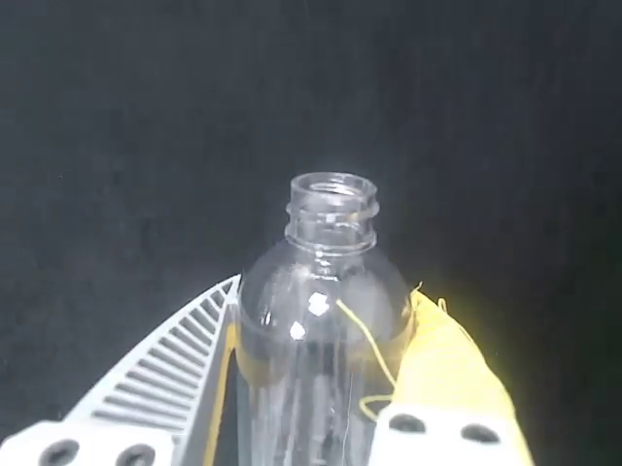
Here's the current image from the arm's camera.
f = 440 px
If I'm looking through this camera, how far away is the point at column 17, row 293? Looks like 7.4 inches.
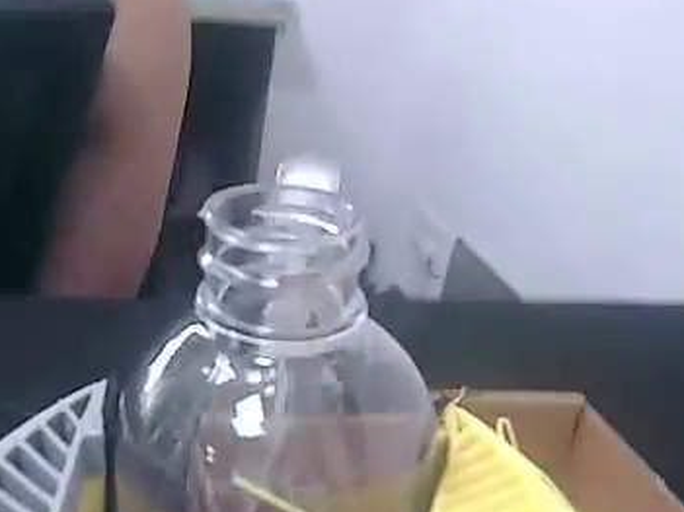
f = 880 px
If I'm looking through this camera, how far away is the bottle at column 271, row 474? Looks like 4.2 inches.
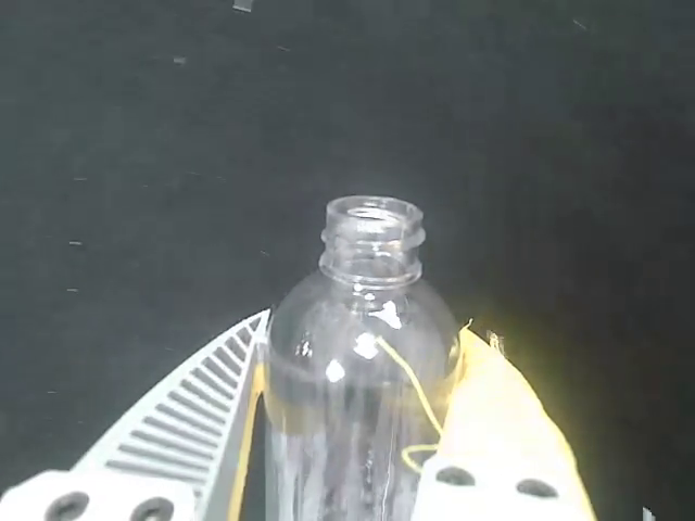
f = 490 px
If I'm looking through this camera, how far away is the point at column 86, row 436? Looks like 9.4 inches.
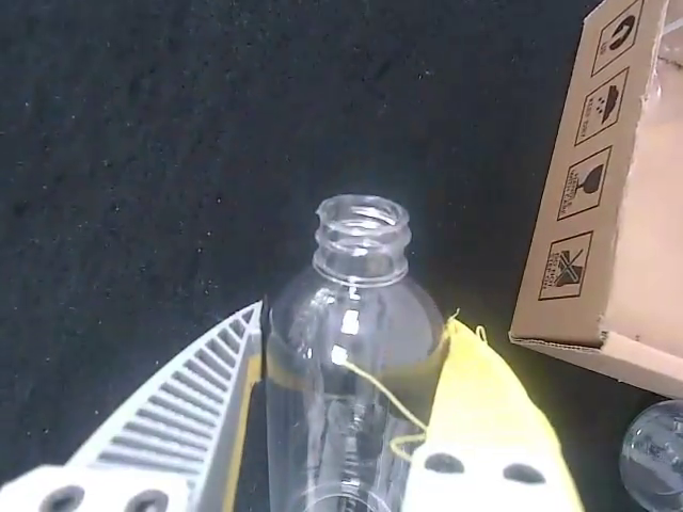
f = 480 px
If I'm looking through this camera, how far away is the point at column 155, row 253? Looks like 6.9 inches.
